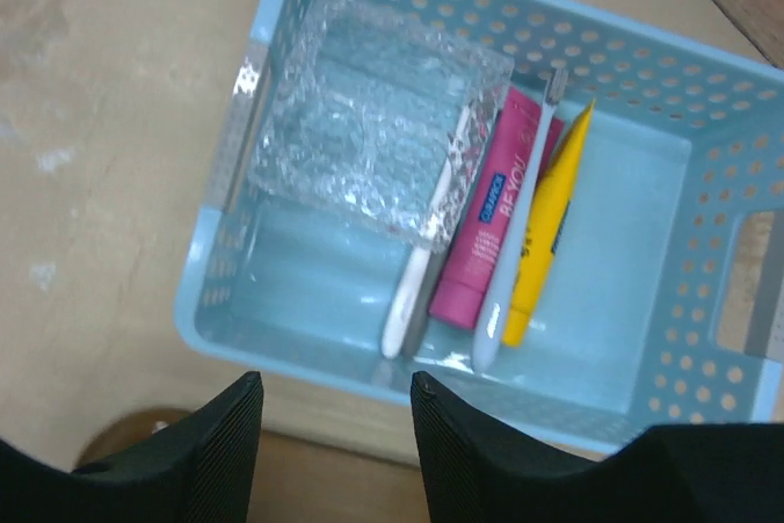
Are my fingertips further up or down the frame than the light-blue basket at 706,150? Down
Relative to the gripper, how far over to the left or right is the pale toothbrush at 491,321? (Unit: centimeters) 8.6 centimeters to the right
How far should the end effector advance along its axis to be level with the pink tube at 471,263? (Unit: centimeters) 12.8 centimeters
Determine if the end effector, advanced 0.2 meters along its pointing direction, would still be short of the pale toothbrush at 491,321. No
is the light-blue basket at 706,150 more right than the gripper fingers Yes
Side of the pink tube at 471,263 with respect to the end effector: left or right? Right
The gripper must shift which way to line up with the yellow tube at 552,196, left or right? Right
